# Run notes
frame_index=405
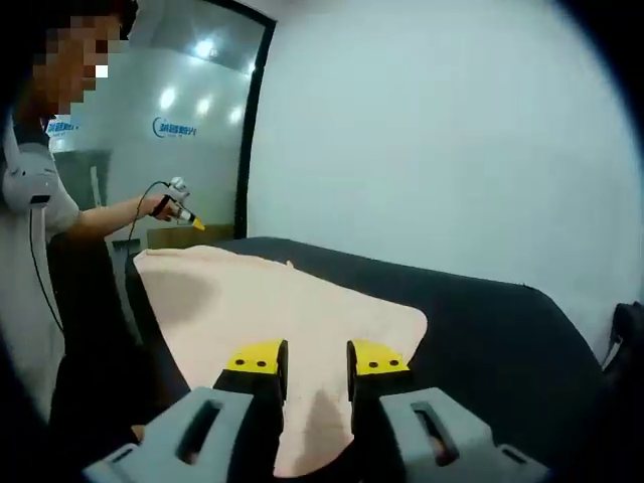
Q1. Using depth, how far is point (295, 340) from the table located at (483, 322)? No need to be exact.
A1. The distance is about 0.32 metres.

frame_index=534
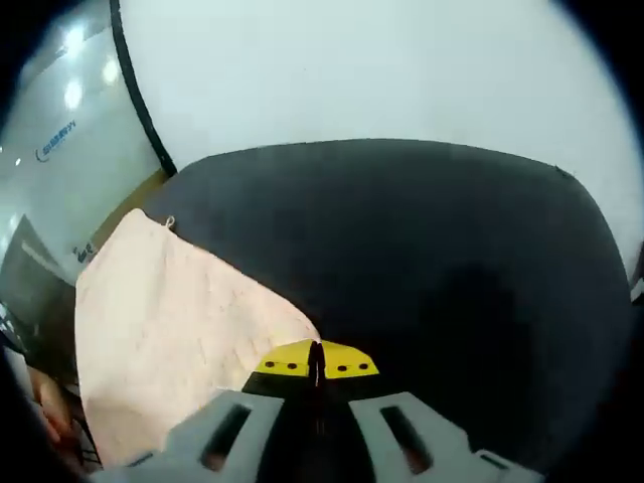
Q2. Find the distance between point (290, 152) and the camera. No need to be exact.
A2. It's roughly 0.40 metres from the lens.

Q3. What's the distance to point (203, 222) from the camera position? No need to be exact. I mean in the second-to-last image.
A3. 1.02 metres, roughly.

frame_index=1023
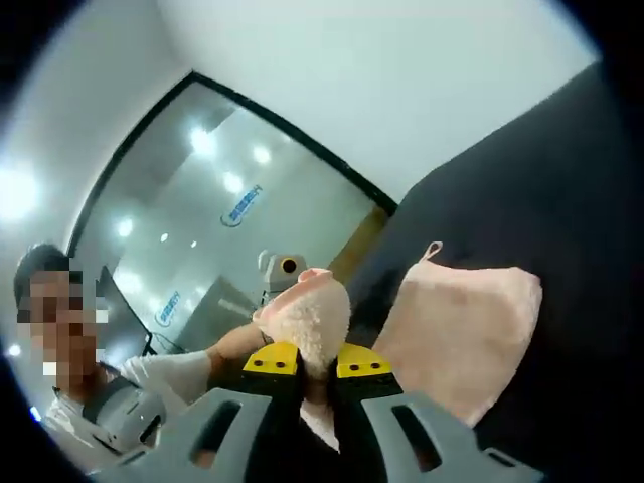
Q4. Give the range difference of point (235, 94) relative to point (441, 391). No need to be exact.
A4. Estimated 0.81 metres.

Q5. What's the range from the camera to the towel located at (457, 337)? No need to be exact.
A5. Somewhere near 0.16 metres.

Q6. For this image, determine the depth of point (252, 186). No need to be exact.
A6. That's 0.94 metres.

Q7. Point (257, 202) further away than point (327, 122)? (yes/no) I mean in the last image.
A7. Yes.

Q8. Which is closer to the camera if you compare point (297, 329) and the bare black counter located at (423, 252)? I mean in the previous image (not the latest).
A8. Point (297, 329).

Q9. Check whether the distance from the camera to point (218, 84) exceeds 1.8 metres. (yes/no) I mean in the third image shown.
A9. No.

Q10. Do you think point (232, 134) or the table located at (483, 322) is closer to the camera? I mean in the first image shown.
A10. Going with the table located at (483, 322).

